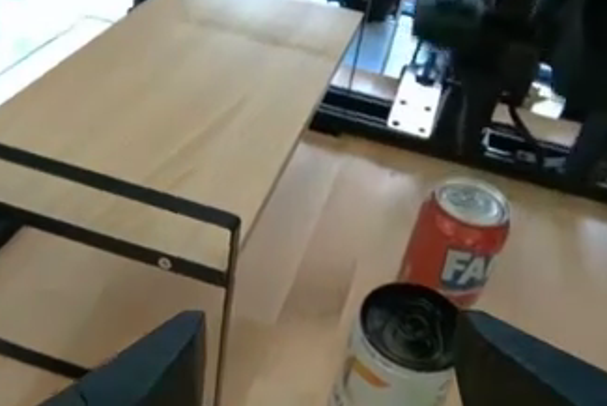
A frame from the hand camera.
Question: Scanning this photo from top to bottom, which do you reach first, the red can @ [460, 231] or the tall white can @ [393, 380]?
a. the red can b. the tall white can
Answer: a

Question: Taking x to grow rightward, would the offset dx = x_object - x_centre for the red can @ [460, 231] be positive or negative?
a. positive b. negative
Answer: a

